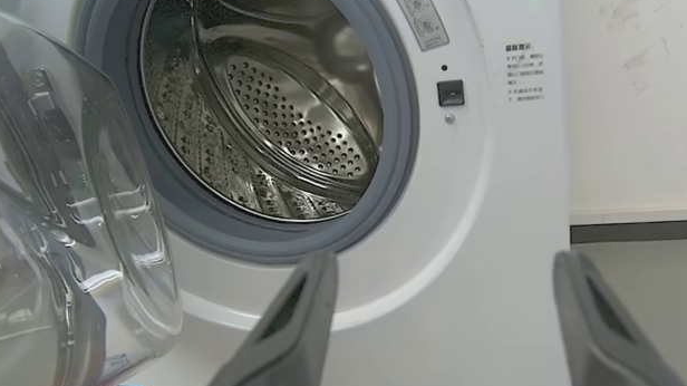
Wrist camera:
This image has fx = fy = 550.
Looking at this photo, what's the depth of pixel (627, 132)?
98.1 cm
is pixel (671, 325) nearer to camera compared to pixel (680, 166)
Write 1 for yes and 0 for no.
1
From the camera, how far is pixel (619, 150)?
99.9 cm
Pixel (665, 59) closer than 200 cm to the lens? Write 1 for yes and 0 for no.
1
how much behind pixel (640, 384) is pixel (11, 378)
23.6 cm
